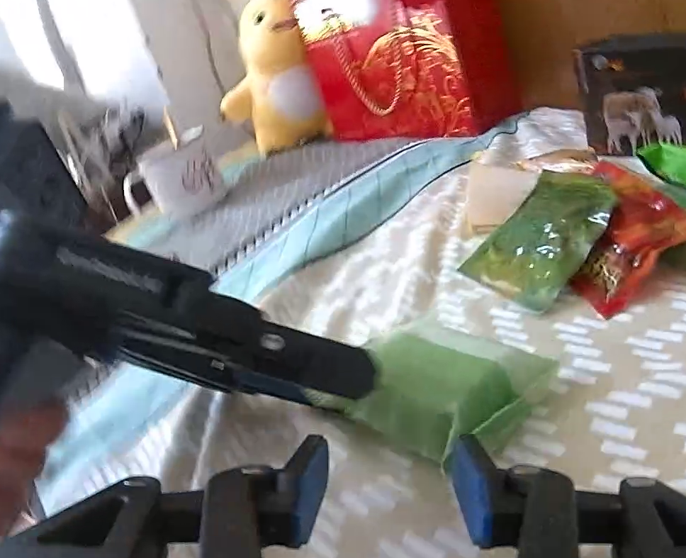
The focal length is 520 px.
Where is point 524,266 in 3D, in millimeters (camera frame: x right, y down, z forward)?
(87, -7, 243)

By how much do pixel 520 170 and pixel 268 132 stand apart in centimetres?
44.2

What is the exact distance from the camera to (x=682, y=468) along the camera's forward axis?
0.428 ft

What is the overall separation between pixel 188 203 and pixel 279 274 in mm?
280

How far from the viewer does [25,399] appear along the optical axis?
16.9 centimetres

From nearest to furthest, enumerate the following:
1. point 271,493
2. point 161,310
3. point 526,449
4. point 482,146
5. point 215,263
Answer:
point 271,493, point 161,310, point 526,449, point 215,263, point 482,146

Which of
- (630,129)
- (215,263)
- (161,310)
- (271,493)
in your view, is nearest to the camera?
(271,493)

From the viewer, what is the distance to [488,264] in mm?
265

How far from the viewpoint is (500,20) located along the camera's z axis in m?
0.501

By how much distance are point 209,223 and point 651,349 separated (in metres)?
0.431

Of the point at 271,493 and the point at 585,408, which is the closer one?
the point at 271,493

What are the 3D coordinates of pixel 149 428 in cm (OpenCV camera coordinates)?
(-10.4, 7.7, 25.9)

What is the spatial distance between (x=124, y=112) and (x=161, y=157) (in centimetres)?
43.1

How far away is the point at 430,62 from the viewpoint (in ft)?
1.607

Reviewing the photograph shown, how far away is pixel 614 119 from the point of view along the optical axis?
0.336 meters

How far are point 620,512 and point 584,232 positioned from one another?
0.562 feet

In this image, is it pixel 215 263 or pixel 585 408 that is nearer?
pixel 585 408

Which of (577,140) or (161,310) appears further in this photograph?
(577,140)

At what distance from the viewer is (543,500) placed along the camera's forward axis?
0.261ft

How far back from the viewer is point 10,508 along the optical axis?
0.162 m

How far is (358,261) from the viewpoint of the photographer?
33.0 cm

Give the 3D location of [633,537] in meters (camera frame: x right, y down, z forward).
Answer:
(0.043, 0.038, 0.062)

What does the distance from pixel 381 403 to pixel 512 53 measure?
482 mm
